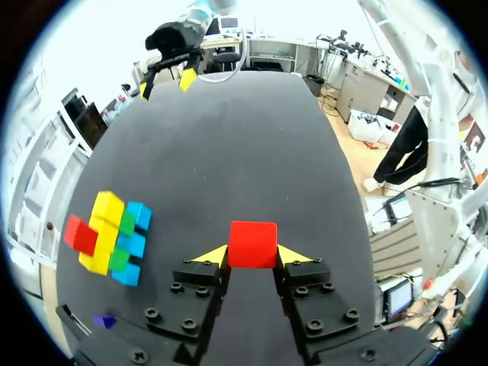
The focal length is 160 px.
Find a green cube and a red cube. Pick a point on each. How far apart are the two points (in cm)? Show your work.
Green cube: at (127, 223), depth: about 15.6 cm
Red cube: at (253, 240), depth: about 9.6 cm
Offset across the image: about 15.9 cm
Depth offset = 15.6 - 9.6 = 6.0 cm
Total distance = sqrt(offset across the image^2 + depth offset^2) = sqrt(15.9^2 + 6.0^2) = 17.0 cm
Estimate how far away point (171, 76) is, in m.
1.43
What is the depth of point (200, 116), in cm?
34.1
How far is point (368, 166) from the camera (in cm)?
125.6
